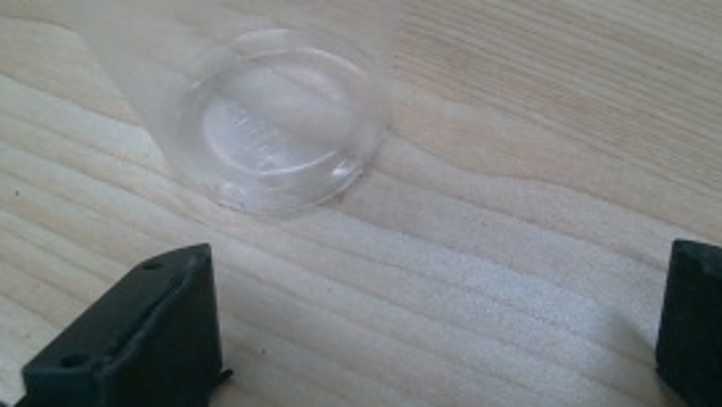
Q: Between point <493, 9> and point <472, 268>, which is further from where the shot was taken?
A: point <493, 9>
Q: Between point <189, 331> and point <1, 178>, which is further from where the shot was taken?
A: point <1, 178>
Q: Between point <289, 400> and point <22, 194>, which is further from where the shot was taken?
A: point <22, 194>
